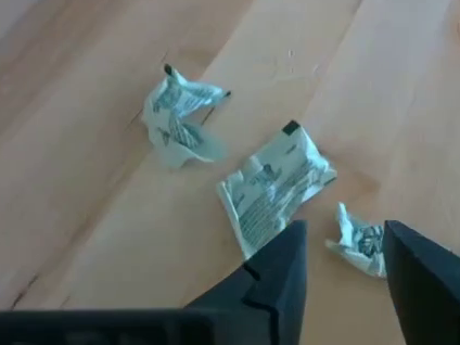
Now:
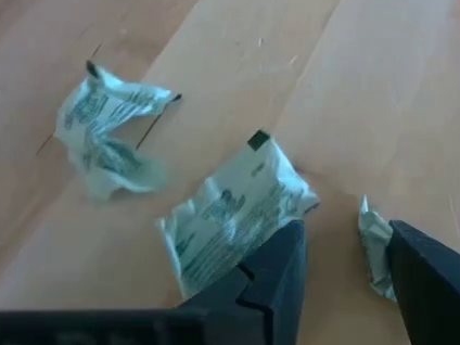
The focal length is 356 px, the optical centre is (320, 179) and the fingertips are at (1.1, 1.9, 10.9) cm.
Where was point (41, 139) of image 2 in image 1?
[128, 120]
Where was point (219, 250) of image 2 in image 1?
[264, 206]
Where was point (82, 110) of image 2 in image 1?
[165, 100]
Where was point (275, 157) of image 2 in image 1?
[304, 141]
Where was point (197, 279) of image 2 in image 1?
[246, 229]
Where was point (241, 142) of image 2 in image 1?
[277, 129]
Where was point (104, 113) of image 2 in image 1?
[180, 103]
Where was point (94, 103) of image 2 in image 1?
[172, 95]
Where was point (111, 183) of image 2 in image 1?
[185, 154]
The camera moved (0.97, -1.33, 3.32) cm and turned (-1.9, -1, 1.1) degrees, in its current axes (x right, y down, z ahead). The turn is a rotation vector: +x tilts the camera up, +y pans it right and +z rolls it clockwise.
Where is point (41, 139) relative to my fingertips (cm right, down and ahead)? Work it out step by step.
Same point in image 1: (128, 120)
Lens distortion: small
Without the rotation = (128, 120) rotated by (1.9, 1, -1.1) degrees = (134, 112)
Shift in x = 134 − 41 = 93 px
Pixels from centre = 134 − 320 = -186 px
Depth = (focal length × move right − pixels from centre × move ahead) ÷ shift = (356 × 0.97 − (-186) × 3.32) ÷ 93 = (345.32 − (-617.52)) ÷ 93 = 962.84 ÷ 93 = 10.4 cm
Right of the camera ≈ -8.3 cm
Down from the camera ≈ -1.2 cm
Offset = (right, down, depth) − fingertips = (-8.3, -1.2, 10.4) − (1.1, 1.9, 10.9) = (-9.4, -3.1, -0.5) cm
Is that point where the fingertips would close? no
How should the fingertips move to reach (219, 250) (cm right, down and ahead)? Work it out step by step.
Same point in image 1: (264, 206)
Lens distortion: small
Without the rotation = (264, 206) rotated by (1.9, 1, -1.1) degrees = (271, 195)
Shift in y = 195 − 250 = -55 px
Pixels from centre = 195 − 179 = 16 px
Depth = (focal length × move down − pixels from centre × move ahead) ÷ shift = (356 × (-1.33) − 16 × 3.32) ÷ (-55) = (-473.48 − 53.12) ÷ (-55) = -526.6 ÷ (-55) = 9.6 cm
Right of the camera = (x − centre x) × depth ÷ focal length = (219 − 320) × 9.6 ÷ 356 = -2.7 cm
Down from the camera = (y − centre y) × depth ÷ focal length = (250 − 179) × 9.6 ÷ 356 = 1.9 cm
Offset = (right, down, depth) − fingertips = (-2.7, 1.9, 9.6) − (1.1, 1.9, 10.9) = (-3.8, 0.0, -1.3) cm
Is that point where the fingertips would close? maybe
